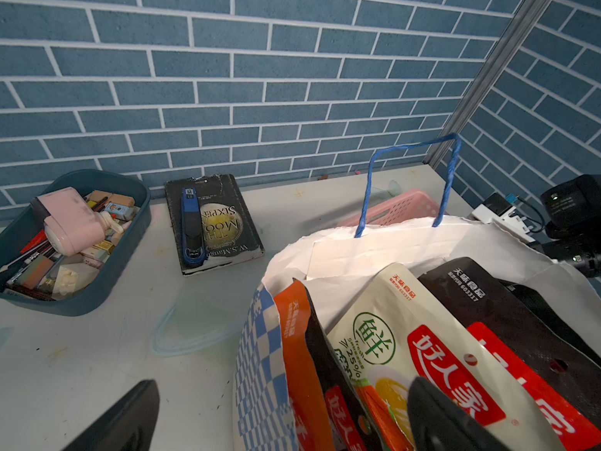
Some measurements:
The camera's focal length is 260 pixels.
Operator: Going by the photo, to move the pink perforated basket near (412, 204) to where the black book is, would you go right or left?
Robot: Left
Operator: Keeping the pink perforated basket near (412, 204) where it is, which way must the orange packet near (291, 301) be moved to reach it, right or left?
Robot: Right
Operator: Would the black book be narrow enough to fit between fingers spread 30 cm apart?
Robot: Yes
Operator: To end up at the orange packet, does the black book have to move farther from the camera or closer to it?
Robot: Closer
